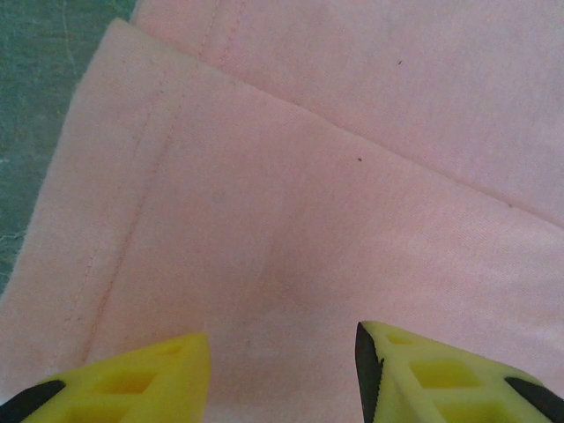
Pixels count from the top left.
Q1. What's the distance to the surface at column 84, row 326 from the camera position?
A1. 9.9 cm

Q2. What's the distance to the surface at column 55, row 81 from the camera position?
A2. 8.8 cm

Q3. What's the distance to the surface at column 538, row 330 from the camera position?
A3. 12.7 cm

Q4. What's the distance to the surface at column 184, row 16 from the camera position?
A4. 9.1 cm

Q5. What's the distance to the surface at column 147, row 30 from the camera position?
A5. 9.0 cm

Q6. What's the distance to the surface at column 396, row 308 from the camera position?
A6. 11.5 cm

